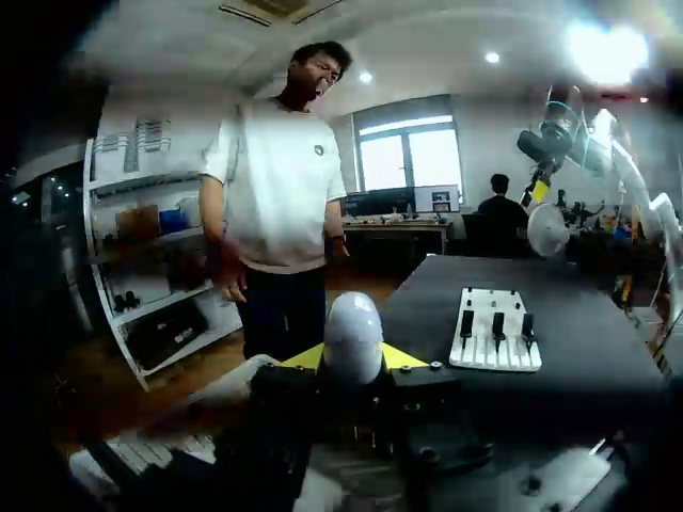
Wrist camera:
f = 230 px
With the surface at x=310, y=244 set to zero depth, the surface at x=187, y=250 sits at 0.77 m.
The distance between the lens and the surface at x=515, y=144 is 2.07 m.
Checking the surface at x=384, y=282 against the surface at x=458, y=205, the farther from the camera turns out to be the surface at x=384, y=282.
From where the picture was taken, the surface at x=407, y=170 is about 3.08 m away.
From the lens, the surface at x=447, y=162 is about 2.74 m away.
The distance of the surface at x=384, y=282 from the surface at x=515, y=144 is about 2.62 m.
